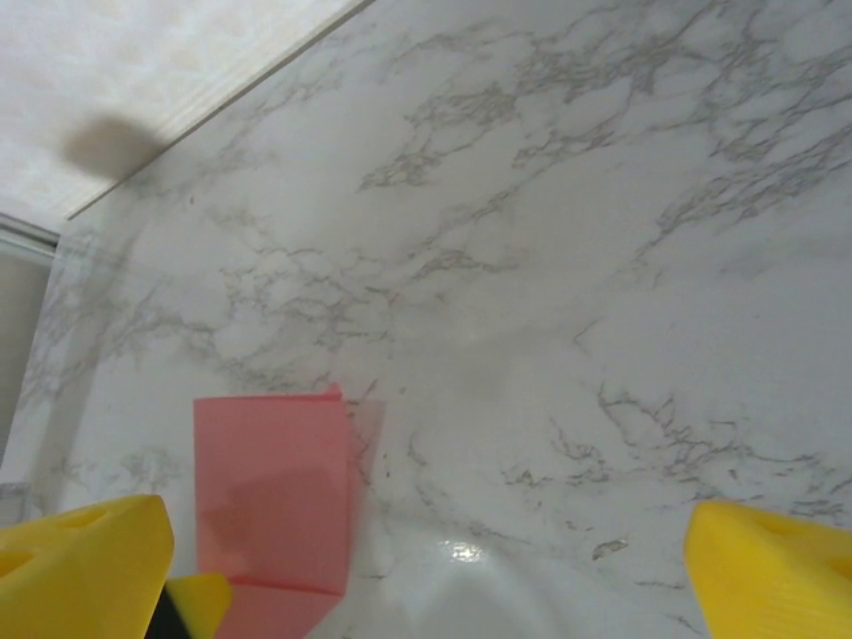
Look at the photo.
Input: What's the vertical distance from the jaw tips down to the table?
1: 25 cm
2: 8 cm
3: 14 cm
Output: 3
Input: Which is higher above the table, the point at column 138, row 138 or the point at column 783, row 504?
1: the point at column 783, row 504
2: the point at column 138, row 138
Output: 2
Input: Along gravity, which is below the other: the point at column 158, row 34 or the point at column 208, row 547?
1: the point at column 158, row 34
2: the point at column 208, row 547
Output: 2
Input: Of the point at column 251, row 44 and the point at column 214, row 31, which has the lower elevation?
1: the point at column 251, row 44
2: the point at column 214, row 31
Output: 1
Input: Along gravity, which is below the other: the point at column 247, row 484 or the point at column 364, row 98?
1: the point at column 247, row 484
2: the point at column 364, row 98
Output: 2
